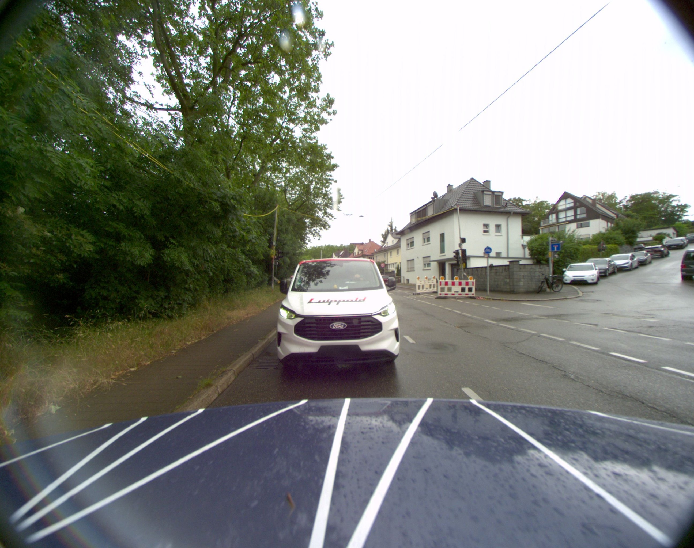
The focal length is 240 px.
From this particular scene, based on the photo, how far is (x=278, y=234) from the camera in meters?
16.8

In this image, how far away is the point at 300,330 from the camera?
341 cm

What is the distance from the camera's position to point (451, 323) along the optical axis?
8101 millimetres

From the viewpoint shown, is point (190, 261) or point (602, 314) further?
point (602, 314)

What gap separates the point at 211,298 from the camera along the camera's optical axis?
958 centimetres

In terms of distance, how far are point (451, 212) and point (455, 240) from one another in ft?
9.37

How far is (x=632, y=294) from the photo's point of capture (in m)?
12.9

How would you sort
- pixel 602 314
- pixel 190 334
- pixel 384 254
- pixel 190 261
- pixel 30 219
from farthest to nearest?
1. pixel 384 254
2. pixel 602 314
3. pixel 190 261
4. pixel 190 334
5. pixel 30 219

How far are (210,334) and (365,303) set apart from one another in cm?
448

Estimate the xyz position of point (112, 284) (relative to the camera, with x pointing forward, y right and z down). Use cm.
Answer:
(548, -529, 17)

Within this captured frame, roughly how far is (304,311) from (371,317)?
3.29 feet

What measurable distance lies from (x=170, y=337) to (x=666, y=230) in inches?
3690

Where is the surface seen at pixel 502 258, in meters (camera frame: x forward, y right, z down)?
(20.84, 13.18, -1.57)

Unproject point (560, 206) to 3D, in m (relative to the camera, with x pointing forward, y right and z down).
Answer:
(52.76, 45.98, -15.28)

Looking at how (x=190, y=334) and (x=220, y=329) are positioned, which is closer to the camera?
(x=190, y=334)

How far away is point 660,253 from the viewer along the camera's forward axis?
30.8 m

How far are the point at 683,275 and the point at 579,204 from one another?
147 ft

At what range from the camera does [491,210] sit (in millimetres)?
23932

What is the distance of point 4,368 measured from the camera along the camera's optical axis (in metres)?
3.68

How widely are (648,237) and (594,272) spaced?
2387 inches

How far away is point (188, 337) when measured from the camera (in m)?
5.29

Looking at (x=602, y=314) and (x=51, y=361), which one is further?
(x=602, y=314)

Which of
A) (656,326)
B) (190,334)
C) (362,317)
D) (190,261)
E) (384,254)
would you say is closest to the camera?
(362,317)
